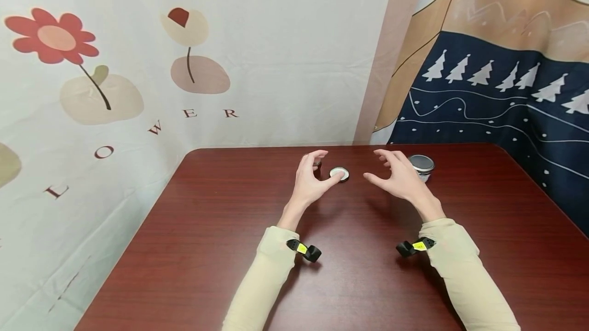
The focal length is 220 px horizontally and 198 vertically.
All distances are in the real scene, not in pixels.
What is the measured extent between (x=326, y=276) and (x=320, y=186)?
0.653 ft

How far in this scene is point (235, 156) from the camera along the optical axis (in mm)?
727

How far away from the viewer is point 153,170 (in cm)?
61.2

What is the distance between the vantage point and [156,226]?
1.764ft

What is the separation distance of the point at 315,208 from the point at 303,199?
142 millimetres

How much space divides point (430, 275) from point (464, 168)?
0.358m

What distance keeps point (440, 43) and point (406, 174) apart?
333mm

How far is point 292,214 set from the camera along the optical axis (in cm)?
41.3

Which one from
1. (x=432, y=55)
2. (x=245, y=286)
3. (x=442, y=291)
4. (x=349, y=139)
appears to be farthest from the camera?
(x=349, y=139)

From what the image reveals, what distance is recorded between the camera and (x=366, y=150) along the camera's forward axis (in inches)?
27.27

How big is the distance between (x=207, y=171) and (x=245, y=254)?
31.8 cm

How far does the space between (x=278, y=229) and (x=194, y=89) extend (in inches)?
18.31

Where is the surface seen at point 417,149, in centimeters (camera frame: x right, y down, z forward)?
(35.6, -5.4, 67.5)

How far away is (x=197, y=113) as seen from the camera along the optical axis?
0.633 metres

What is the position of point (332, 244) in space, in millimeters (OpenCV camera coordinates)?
(64, 193, 476)

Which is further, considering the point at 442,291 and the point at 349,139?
the point at 349,139

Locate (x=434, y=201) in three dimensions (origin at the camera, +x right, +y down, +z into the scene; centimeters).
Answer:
(24.0, 7.5, 39.6)

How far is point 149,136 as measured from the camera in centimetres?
56.3

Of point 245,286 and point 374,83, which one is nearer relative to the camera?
point 245,286

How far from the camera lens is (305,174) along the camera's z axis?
17.51 inches

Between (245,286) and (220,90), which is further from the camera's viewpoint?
(220,90)

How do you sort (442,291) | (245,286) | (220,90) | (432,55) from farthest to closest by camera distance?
(220,90), (432,55), (442,291), (245,286)

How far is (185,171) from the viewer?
2.207ft
